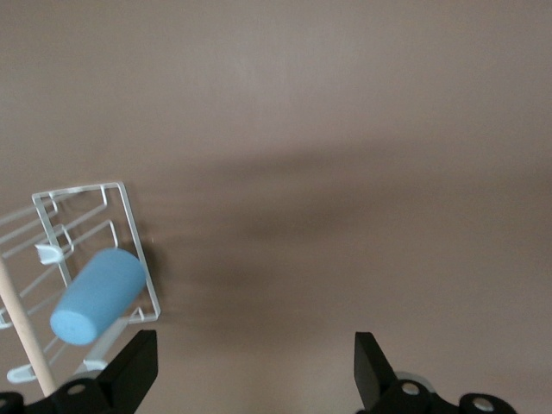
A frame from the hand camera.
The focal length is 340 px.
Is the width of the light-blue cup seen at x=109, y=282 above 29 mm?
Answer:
Yes
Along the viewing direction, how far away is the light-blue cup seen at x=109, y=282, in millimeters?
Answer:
~422 mm
